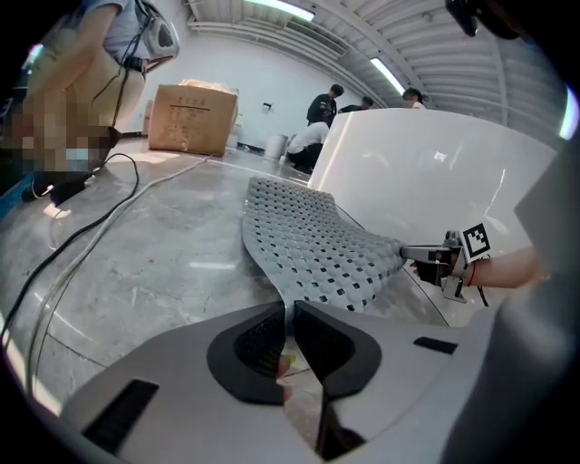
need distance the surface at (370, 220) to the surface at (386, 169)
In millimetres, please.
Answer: 232 millimetres.
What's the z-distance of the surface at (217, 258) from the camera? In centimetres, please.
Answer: 18.4 centimetres.
